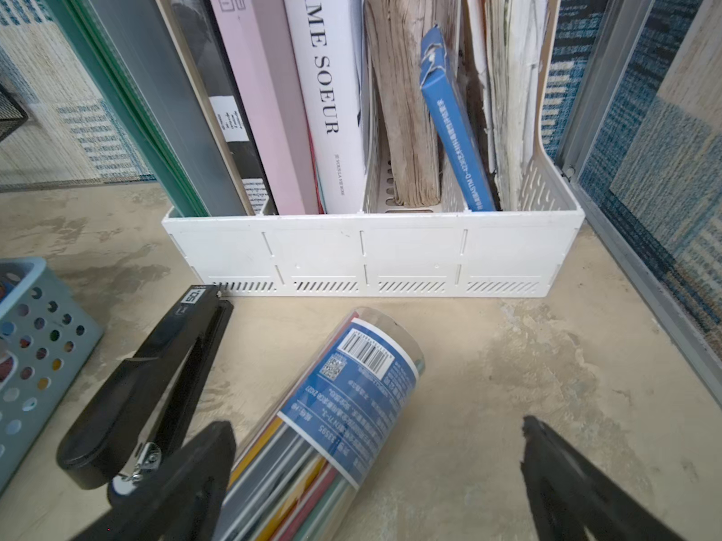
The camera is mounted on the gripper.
Based on this photo, what's the distance between the spot at pixel <201, 479> and the spot at pixel <270, 515>?
A. 8.6 cm
B. 5.3 cm
C. 3.2 cm
A

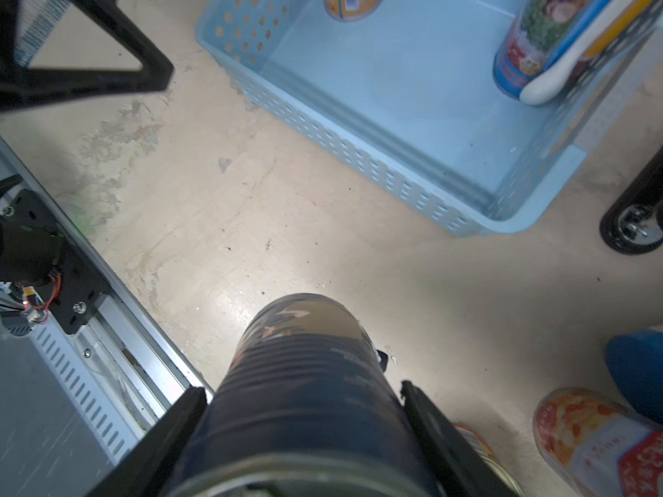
Based on this photo, what's the distance between the spot at pixel <95, 350> and the spot at pixel <515, 21>?
A. 20.2 cm
B. 12.7 cm
C. 50.7 cm
D. 32.0 cm
C

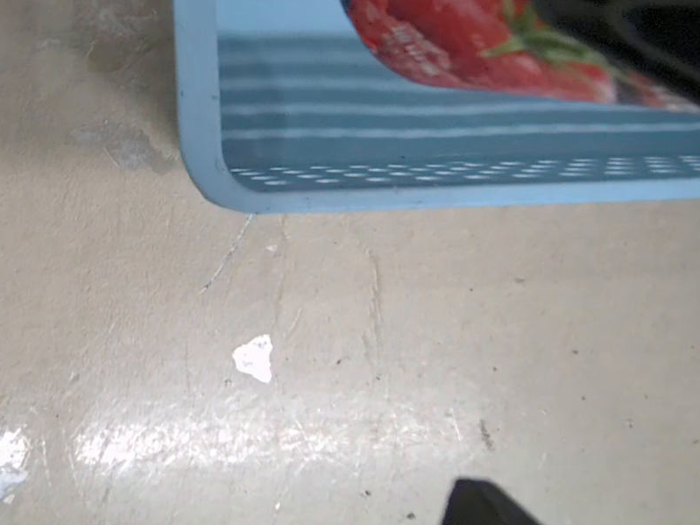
Based on this photo, what's the distance between the spot at pixel <246, 310> and the spot at pixel <78, 46>?
A. 11.7 cm
B. 17.5 cm
C. 26.2 cm
D. 39.2 cm
A

